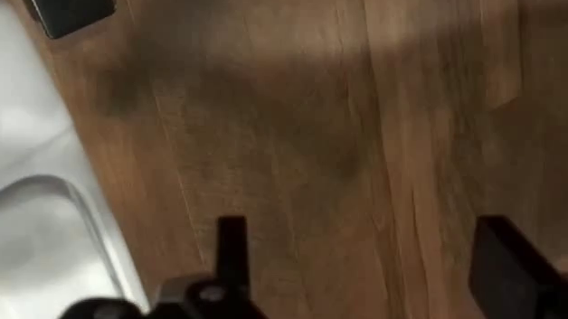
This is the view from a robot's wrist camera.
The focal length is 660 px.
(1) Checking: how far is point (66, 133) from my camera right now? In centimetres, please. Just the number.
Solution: 17.6
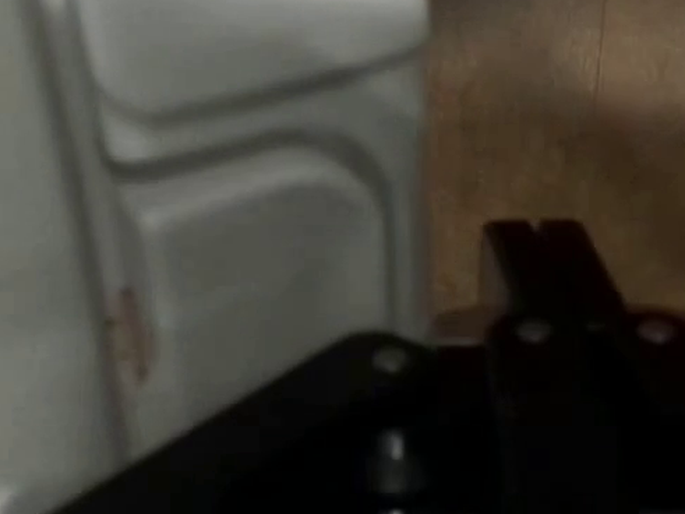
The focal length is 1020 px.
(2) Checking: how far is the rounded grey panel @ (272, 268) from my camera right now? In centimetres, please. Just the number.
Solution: 11.8
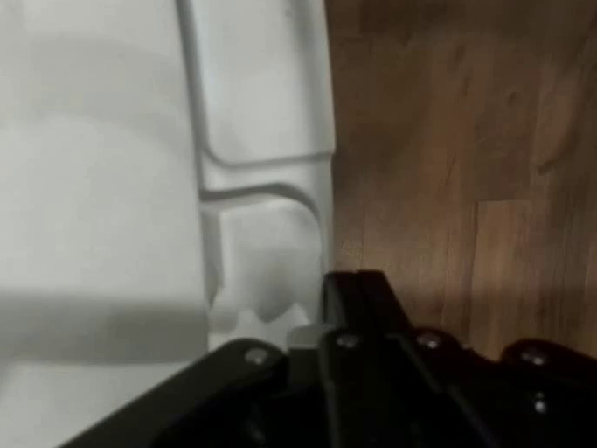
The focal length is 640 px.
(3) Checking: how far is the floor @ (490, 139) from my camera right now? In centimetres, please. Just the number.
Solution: 98.3
